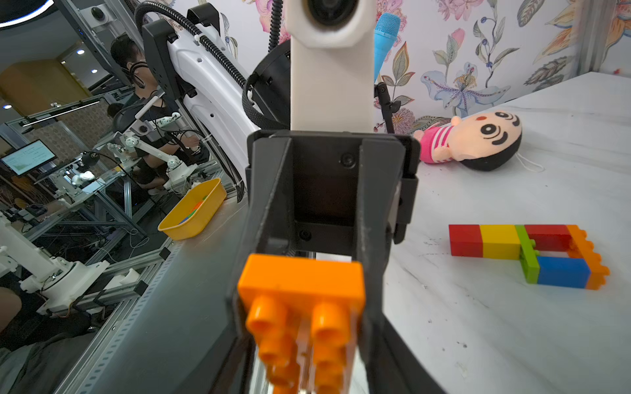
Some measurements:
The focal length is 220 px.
Identify whether the joined bricks at (x=525, y=253) is left or right of the gripper in the image.
Right
How far forward until the jaws are level with the joined bricks at (x=525, y=253)?
About 5.8 inches
